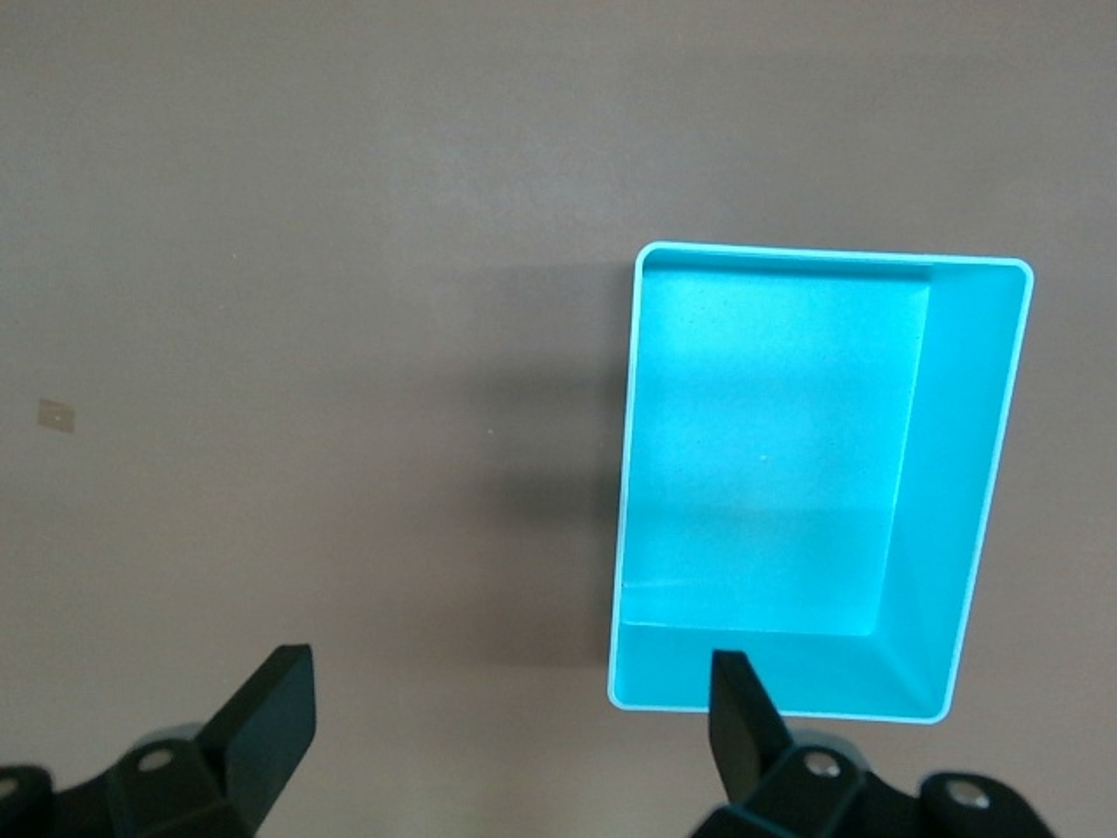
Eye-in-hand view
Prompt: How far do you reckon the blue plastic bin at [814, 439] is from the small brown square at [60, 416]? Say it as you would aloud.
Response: Sixty-one centimetres.

